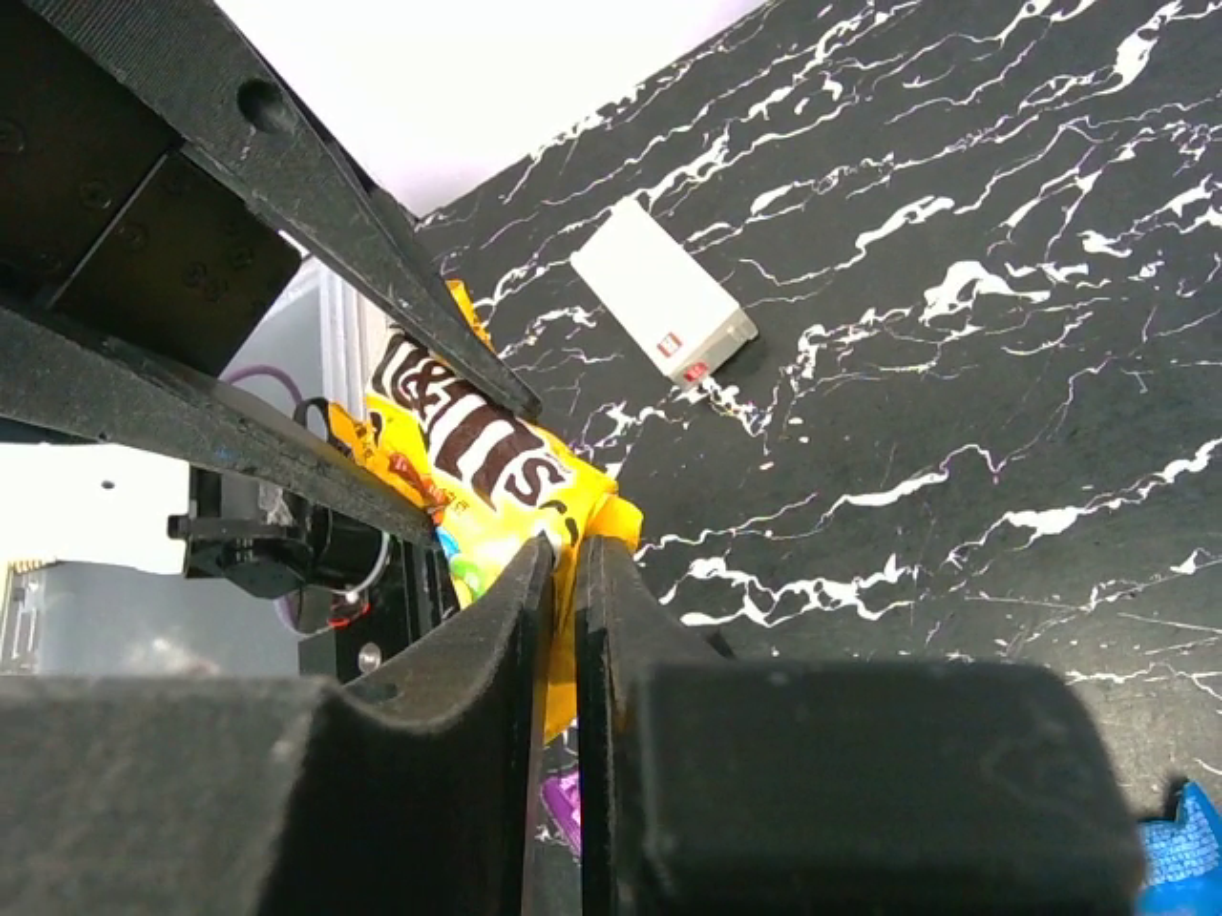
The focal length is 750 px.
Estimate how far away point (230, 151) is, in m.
0.129
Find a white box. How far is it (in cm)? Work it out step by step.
Pixel: (690, 325)
Edge pixels: (627, 328), (694, 261)
Size in the image = sqrt((694 - 627)^2 + (328 - 261)^2) = 95 px
True size: about 5.3 cm
Distance from the camera = focal length * true size / size in the image = 750 * 5.3 / 95 = 41.8 cm
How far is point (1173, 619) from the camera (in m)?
0.300
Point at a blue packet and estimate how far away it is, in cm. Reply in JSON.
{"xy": [1173, 876], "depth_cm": 2.9}
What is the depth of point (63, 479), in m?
0.370
